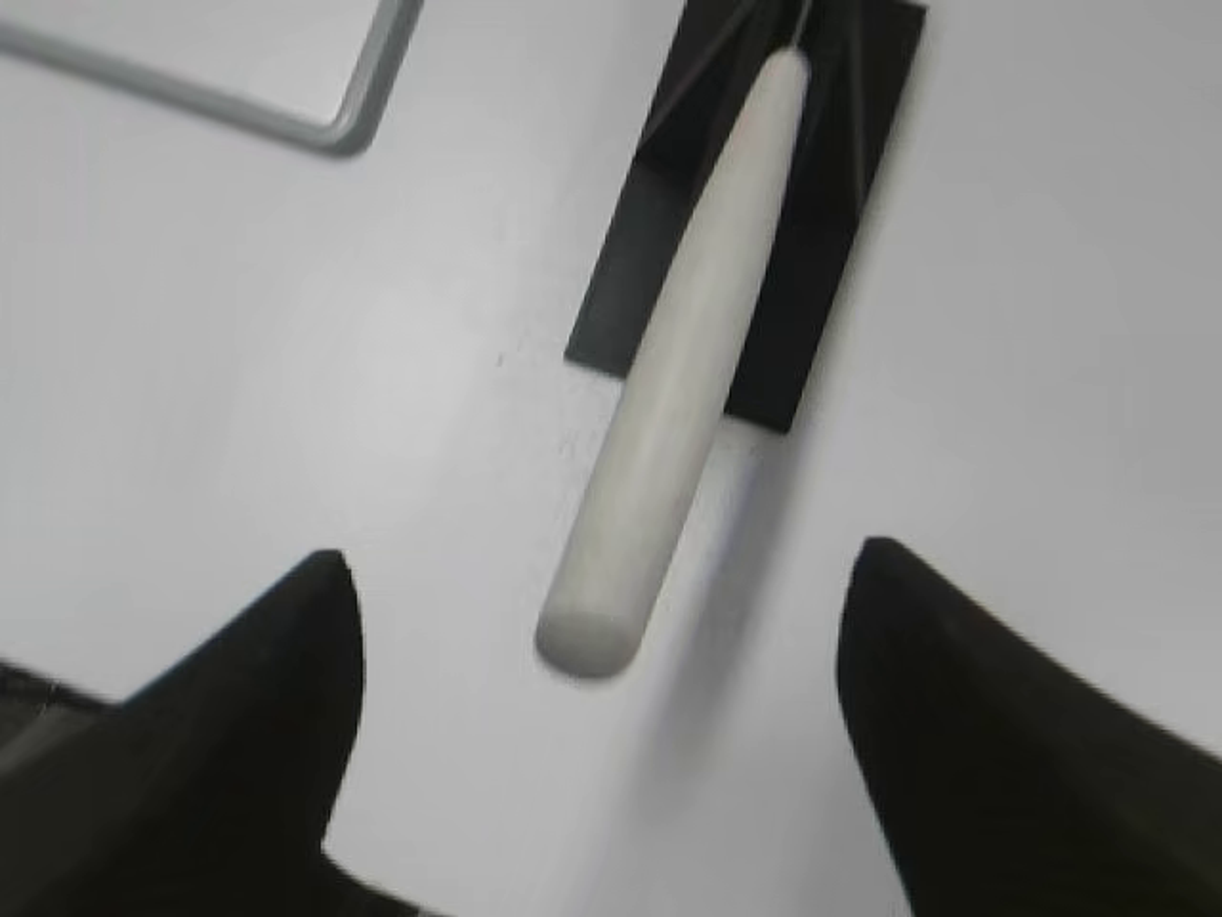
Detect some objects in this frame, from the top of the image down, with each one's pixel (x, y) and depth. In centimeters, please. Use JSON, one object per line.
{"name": "black plastic holder", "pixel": [625, 260], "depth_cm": 31.1}
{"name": "white handled utensil", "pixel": [638, 497], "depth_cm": 15.9}

